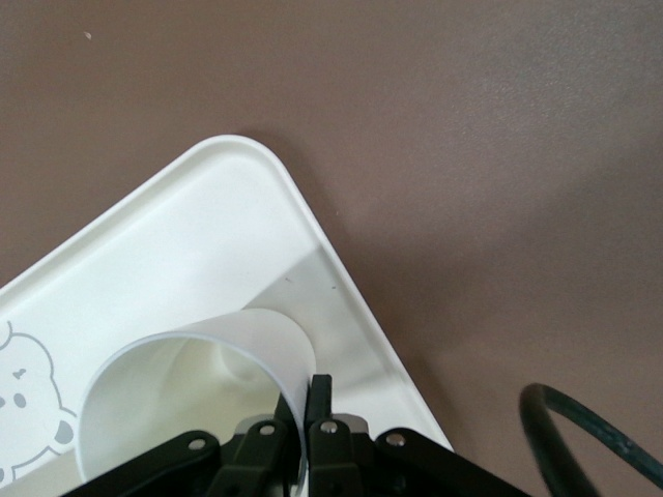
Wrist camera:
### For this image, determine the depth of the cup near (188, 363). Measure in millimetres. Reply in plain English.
The distance from the camera to the cup near (188, 363) is 188 millimeters.

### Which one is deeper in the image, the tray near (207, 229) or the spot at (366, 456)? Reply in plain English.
Depth comparison of the spot at (366, 456) and the tray near (207, 229): the farther is the tray near (207, 229).

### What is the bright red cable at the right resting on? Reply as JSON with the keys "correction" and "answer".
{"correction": "The cable is black or very dark, not bright red.", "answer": "It appears over a plain brown surface."}

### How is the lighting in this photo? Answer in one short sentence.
The lighting is fairly dim and uneven, with soft shadows on the brown surface.

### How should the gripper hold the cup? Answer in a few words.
Gently, by pinching its wall.

